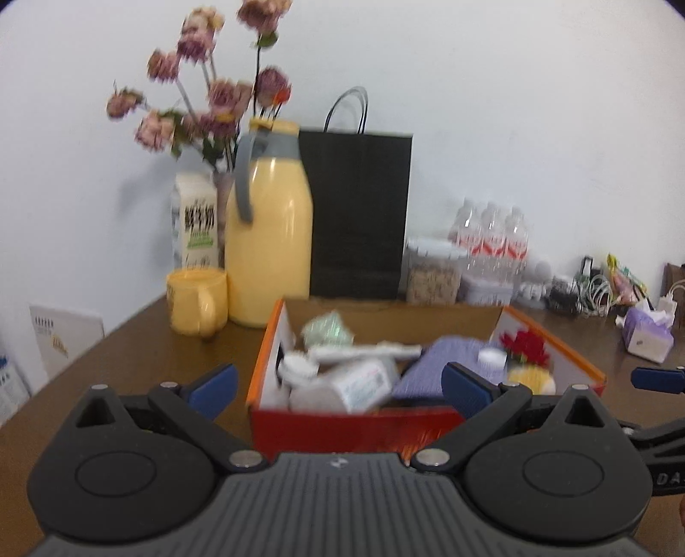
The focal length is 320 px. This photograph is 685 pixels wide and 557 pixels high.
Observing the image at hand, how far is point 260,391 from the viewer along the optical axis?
0.21 metres

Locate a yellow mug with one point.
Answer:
[197,302]

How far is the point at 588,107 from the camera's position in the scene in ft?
1.92

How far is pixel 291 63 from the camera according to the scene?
589 mm

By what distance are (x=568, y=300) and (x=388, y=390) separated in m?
0.65

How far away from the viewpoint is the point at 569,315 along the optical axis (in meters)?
0.63

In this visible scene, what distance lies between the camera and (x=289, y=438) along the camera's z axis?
19.9 centimetres

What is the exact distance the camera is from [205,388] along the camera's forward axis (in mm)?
107

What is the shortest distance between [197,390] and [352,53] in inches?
29.25

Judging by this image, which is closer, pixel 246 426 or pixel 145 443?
pixel 145 443

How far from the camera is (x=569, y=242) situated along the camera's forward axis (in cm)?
69.7

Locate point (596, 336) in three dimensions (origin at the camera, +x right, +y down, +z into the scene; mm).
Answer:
(540, 107, 511)

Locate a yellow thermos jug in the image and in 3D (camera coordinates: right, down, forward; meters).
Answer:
(270,240), at (-0.101, -0.066, 0.448)

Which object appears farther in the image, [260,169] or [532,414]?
[260,169]

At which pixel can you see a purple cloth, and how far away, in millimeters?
(433, 364), 299 millimeters

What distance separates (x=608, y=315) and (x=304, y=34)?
103.9 cm

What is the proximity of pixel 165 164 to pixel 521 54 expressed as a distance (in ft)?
3.09

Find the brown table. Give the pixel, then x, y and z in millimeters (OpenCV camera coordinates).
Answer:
[141, 364], at (-248, 97, 335)

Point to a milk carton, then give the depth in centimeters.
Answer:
[195, 223], 51.7 centimeters

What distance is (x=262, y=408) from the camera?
201 mm

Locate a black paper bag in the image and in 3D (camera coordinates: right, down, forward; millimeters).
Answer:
(360, 214), at (36, -132, 582)

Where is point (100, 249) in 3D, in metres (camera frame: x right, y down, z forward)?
(-0.671, -0.105, 0.707)

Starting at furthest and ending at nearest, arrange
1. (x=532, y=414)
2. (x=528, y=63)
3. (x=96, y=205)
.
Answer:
(x=96, y=205), (x=528, y=63), (x=532, y=414)
